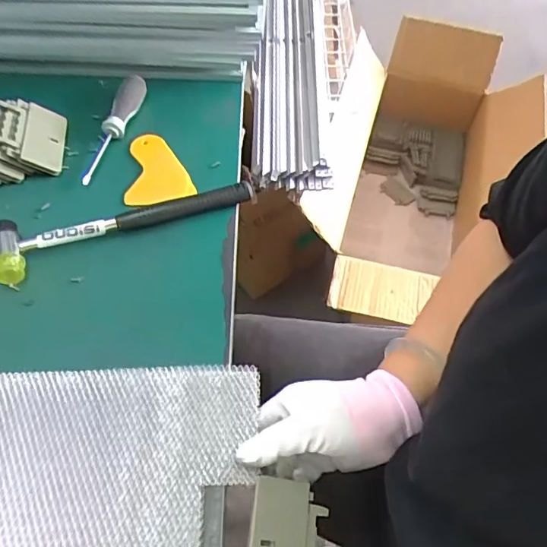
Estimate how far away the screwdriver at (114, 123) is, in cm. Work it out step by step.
Opposite edges: (140, 76), (85, 186)
Real size parallel to the image plane: about 13.3 cm
Size in pixels = sqrt((140 - 85)^2 + (186 - 76)^2) = 123 px
Focal length: about 510 px
Depth = focal length * real size / size in pixels = 510 * 13.3 / 123 = 55.1 cm
